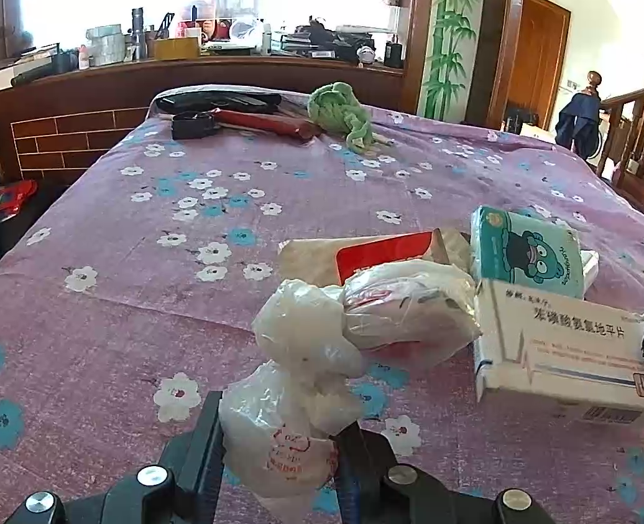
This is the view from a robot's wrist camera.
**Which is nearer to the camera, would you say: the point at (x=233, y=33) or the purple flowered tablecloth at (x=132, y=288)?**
purple flowered tablecloth at (x=132, y=288)

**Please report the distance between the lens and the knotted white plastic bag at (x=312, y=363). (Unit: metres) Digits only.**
0.090

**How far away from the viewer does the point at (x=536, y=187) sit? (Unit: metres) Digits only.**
0.497

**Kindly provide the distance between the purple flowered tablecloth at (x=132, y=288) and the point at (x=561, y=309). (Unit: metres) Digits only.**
0.229

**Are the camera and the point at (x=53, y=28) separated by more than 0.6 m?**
Yes

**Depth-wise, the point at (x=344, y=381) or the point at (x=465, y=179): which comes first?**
point at (x=344, y=381)

